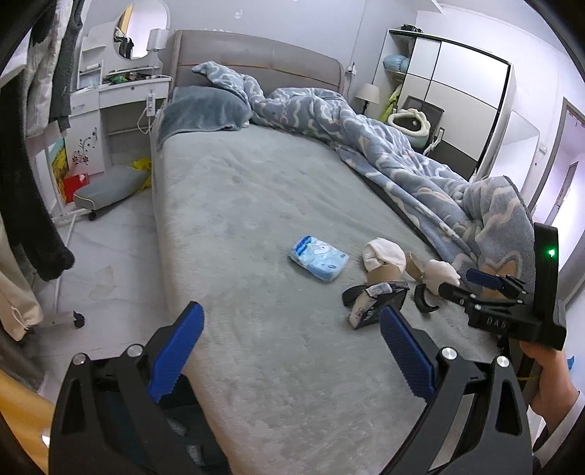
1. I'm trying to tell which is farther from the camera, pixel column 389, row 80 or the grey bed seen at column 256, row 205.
pixel column 389, row 80
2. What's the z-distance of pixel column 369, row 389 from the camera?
18.8 centimeters
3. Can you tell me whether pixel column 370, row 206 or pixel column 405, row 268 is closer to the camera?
pixel column 405, row 268
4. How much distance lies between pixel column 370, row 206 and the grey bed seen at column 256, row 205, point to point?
27.7 centimeters
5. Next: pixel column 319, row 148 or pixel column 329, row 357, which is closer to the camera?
pixel column 329, row 357
